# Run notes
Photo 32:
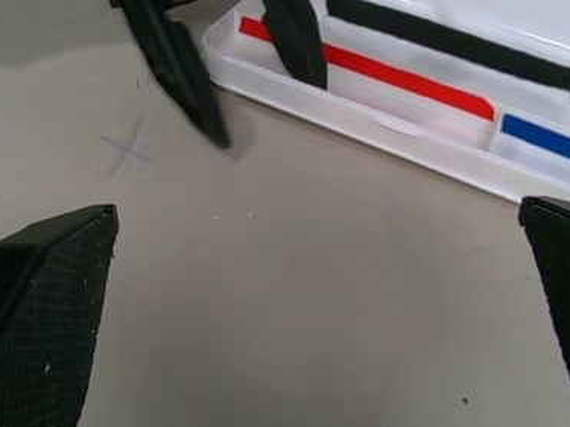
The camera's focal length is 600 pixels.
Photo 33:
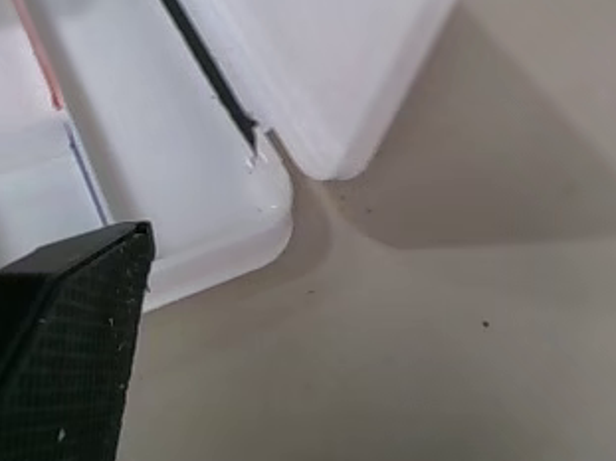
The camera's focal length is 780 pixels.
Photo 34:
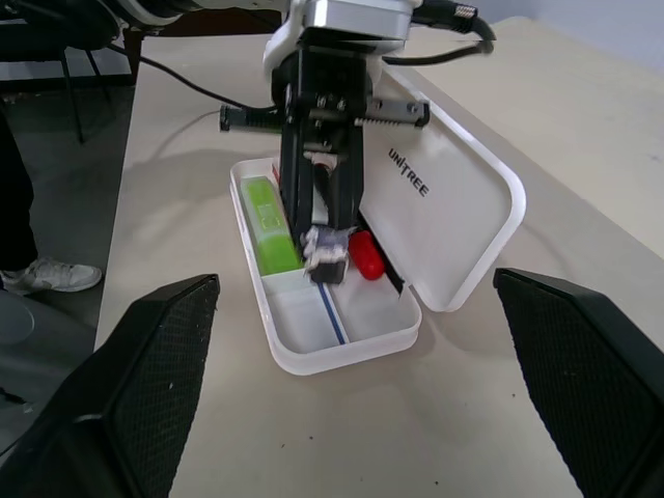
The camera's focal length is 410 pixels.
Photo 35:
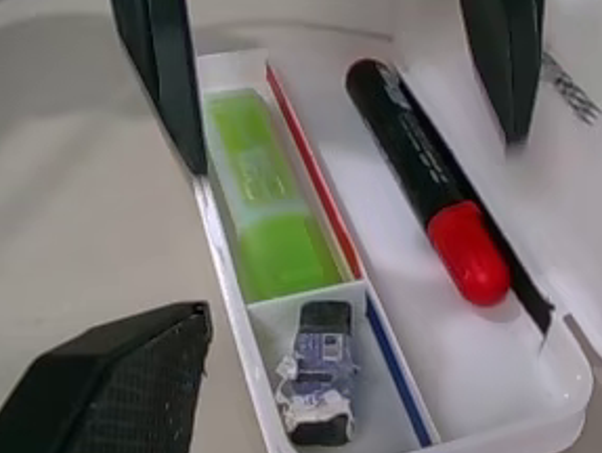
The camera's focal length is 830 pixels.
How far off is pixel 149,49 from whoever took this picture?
The depth is 0.198 m.
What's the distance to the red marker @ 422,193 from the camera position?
About 0.209 m from the camera.
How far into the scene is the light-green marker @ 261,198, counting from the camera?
The light-green marker @ 261,198 sits about 0.205 m away.
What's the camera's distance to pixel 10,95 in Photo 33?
Around 0.240 m.
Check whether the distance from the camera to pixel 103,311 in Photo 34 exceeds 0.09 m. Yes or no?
Yes.
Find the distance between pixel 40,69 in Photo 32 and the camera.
0.280 m, roughly.
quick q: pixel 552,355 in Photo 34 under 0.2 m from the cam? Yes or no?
Yes.
